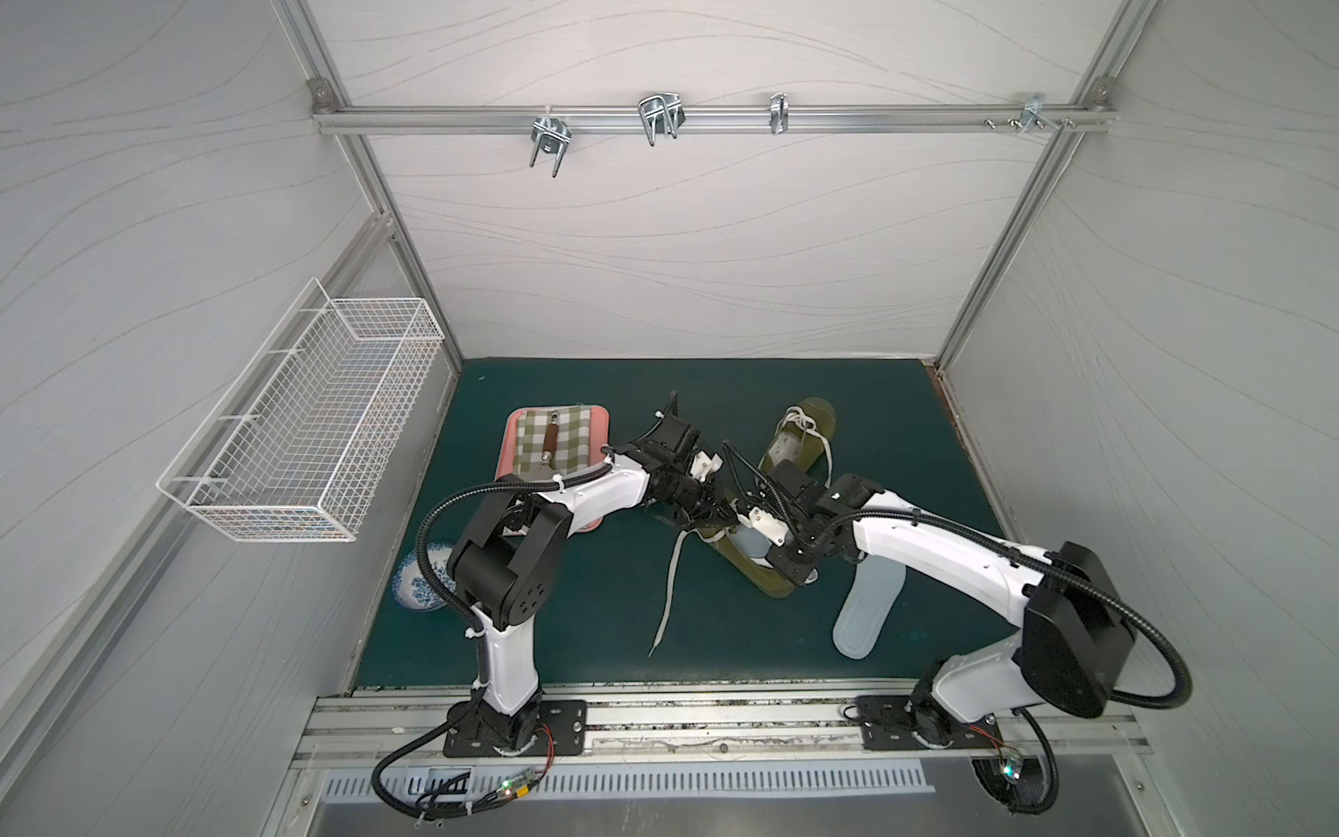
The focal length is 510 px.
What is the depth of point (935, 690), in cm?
64.3
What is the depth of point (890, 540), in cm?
54.7
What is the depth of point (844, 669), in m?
0.81
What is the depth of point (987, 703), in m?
0.58
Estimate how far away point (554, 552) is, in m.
0.50
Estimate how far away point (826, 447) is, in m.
1.04
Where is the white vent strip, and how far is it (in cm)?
(761, 781), 71.3 cm
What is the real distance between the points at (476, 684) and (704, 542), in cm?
42.5
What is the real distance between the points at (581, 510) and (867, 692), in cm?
55.3
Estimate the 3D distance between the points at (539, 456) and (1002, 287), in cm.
102.5
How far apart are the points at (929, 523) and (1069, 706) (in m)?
0.19
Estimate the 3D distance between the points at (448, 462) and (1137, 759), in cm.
124.5
